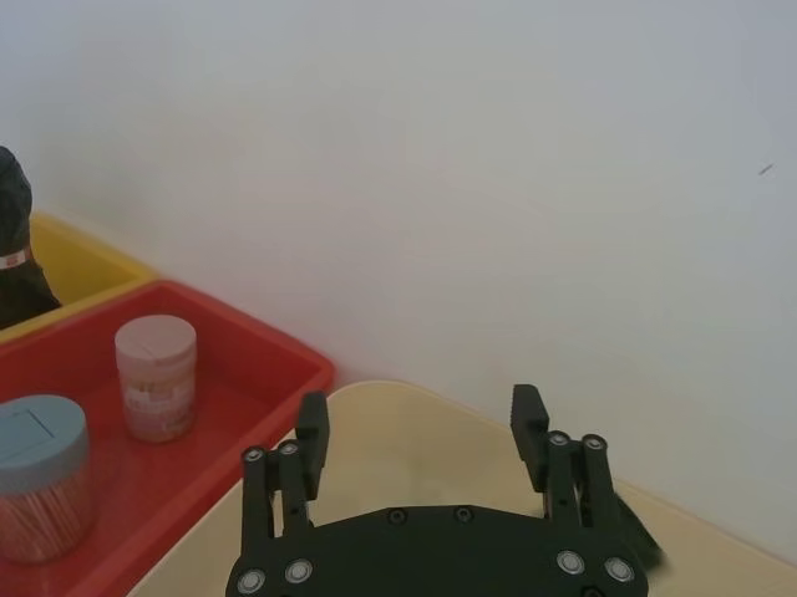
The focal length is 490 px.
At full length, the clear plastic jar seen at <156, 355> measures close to 0.088 metres.
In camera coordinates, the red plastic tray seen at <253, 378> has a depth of 0.387 metres.
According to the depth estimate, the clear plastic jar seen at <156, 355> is 0.309 metres from the camera.
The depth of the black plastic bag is 0.362 metres.
